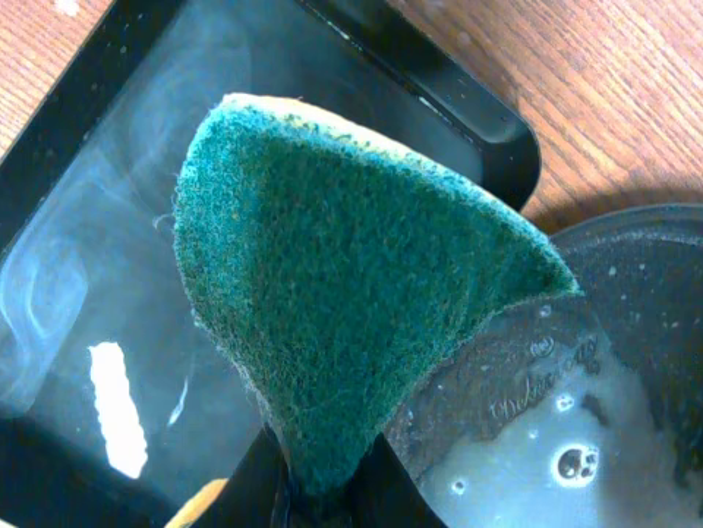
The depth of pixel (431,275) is 7.2 centimetres.
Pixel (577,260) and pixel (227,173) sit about 25.3 centimetres from each other.
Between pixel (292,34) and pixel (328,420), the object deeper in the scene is pixel (292,34).
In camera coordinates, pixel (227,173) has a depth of 6.8 centimetres.
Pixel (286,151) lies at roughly 6.8 centimetres from the camera.
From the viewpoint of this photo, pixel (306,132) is 6.9 centimetres away.
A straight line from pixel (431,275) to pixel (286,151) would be 2.8 centimetres long.
